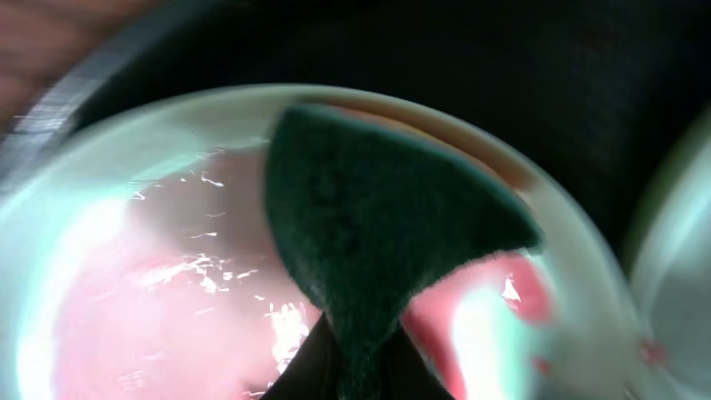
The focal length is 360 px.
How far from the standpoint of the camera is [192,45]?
92mm

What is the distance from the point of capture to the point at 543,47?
0.320ft

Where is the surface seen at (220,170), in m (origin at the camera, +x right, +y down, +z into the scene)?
(-0.039, -0.009, 0.102)

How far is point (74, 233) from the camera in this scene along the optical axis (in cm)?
10.4

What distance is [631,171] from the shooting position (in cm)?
11.1

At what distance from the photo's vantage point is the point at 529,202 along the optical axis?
11.0 centimetres

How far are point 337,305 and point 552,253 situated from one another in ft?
0.247

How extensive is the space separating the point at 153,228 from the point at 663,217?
0.156 m

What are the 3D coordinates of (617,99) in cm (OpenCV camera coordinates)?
(7.6, -3.0, 10.4)

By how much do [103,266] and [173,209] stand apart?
28 mm

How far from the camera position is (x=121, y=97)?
0.306ft

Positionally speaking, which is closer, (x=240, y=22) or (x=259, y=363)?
(x=240, y=22)

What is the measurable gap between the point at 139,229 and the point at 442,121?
94mm

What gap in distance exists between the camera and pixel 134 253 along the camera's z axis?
0.352 feet

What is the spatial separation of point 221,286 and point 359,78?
7.4cm

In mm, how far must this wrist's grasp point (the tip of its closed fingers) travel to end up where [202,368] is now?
58

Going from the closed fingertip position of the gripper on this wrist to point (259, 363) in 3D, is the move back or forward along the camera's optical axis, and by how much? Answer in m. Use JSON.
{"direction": "forward", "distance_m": 0.020}

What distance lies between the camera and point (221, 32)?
0.091 metres

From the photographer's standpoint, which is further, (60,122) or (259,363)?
(259,363)

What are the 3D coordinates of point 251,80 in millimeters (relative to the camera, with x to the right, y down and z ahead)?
(-28, -32, 96)

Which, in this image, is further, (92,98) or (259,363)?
(259,363)

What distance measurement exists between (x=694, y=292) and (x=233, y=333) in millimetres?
156

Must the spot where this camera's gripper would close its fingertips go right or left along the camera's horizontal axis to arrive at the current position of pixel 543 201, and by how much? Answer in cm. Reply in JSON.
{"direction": "right", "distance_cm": 5.8}

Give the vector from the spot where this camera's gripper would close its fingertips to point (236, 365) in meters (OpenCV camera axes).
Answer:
(-0.039, 0.020, 0.021)

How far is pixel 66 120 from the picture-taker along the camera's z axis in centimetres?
9.3
